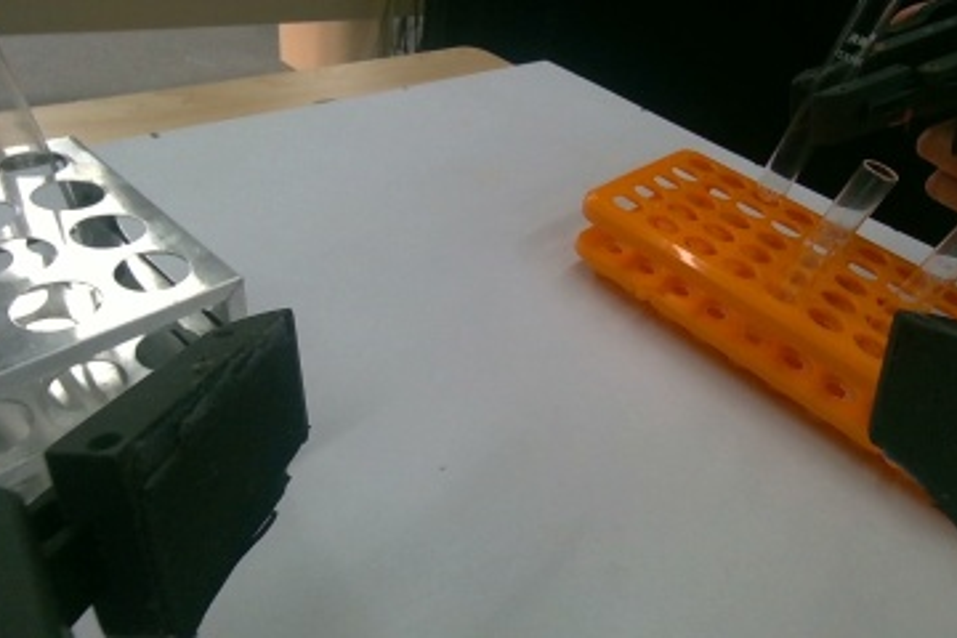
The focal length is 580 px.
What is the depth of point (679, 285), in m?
0.303
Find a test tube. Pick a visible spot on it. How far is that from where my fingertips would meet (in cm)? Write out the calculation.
Where the fingertips would meet: at (577, 328), depth ≈ 11.2 cm
Test tube: at (873, 179), depth ≈ 22.7 cm
Forward = object depth - fingertip depth = 22.7 - 11.2 = 11.5 cm
Right of the fingertips ≈ 12.8 cm
Down from the fingertips ≈ -5.7 cm
Total distance = sqrt(forward^2 + right^2 + down^2) = sqrt(11.5^2 + 12.8^2 + (-5.7)^2) = 18.1 cm
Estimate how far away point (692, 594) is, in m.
0.204
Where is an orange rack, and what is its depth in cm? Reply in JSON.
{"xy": [697, 245], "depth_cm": 29.9}
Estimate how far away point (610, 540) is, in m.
0.212
